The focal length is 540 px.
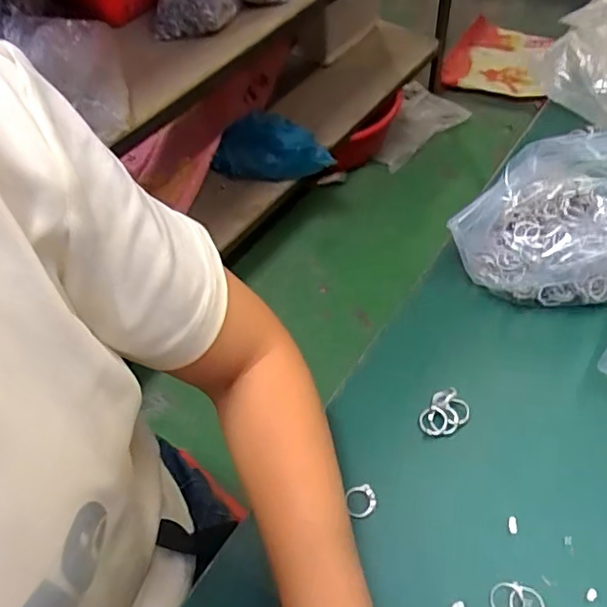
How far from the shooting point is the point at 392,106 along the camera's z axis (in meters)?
1.376

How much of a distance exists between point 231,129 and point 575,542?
3.714 feet

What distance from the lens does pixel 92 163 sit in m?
0.239

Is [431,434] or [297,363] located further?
[431,434]

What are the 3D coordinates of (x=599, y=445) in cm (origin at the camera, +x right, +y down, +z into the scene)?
(22.0, 10.6, 40.2)

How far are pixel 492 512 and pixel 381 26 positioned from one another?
1.422 m

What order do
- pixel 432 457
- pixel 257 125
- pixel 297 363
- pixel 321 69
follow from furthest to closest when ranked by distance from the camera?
pixel 321 69
pixel 257 125
pixel 432 457
pixel 297 363

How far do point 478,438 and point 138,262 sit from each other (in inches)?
11.05

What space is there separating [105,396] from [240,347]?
0.373 feet

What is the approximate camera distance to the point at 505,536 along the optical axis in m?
0.365

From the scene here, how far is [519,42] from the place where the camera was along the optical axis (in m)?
1.625

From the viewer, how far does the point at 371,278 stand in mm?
1274

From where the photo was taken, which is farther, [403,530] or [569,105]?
[569,105]

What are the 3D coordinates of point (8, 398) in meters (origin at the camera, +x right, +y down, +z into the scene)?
(-0.112, 0.036, 0.205)

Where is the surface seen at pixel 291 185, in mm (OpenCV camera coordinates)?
(-27, -267, 1221)

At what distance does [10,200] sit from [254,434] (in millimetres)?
196

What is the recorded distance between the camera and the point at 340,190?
1500 mm

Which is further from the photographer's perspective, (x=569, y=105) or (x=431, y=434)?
(x=569, y=105)

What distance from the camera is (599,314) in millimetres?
460

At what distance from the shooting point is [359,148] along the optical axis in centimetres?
142.3

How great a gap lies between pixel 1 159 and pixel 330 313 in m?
1.078

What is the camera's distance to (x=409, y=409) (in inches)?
16.40

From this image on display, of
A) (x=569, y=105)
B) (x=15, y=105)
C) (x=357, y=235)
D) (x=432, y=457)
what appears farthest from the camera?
(x=357, y=235)
